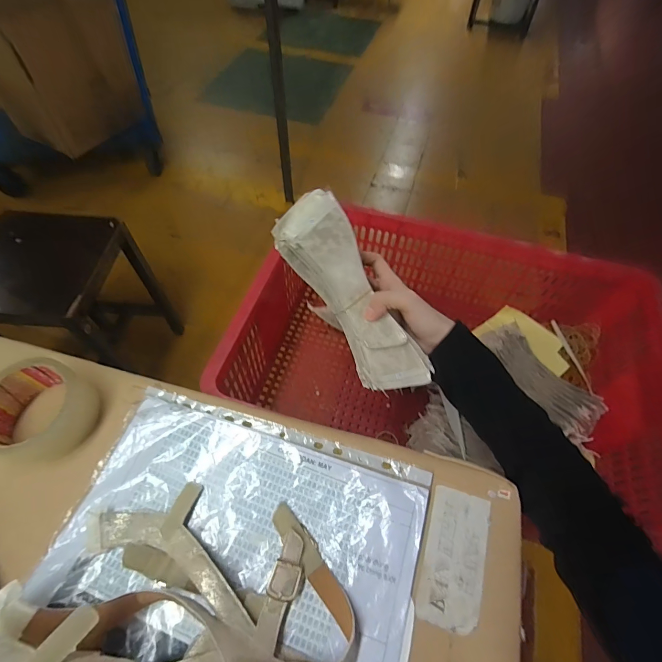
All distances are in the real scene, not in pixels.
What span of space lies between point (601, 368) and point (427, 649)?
0.584 metres

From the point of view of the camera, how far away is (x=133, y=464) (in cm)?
35.3

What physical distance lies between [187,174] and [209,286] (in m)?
0.778

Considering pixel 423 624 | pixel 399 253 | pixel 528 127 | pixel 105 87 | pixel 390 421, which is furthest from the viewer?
pixel 528 127

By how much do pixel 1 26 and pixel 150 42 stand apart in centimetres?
124.8

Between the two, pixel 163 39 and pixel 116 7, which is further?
pixel 163 39

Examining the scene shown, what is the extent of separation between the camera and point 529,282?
669mm

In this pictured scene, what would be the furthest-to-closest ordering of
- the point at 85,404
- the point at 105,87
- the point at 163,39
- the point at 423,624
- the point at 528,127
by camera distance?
the point at 163,39, the point at 528,127, the point at 105,87, the point at 85,404, the point at 423,624

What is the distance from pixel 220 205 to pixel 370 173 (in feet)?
2.445

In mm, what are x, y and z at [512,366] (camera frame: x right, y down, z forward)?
(313, 61, 634)

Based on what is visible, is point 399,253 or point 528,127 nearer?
point 399,253

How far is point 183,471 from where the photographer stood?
35.0 centimetres

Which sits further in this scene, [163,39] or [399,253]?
[163,39]

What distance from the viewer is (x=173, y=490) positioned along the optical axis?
0.342 meters

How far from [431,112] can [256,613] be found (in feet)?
7.702

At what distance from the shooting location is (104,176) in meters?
1.635

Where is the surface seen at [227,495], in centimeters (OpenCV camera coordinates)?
(-9.6, 15.2, 34.0)

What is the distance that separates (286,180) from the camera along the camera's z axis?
1533 millimetres

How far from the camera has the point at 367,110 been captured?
2.068 metres

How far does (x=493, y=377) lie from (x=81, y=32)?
177.7cm

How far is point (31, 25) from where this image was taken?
3.943 ft

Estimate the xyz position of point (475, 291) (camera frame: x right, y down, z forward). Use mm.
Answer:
(286, -78, 723)

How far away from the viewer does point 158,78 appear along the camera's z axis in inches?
88.82
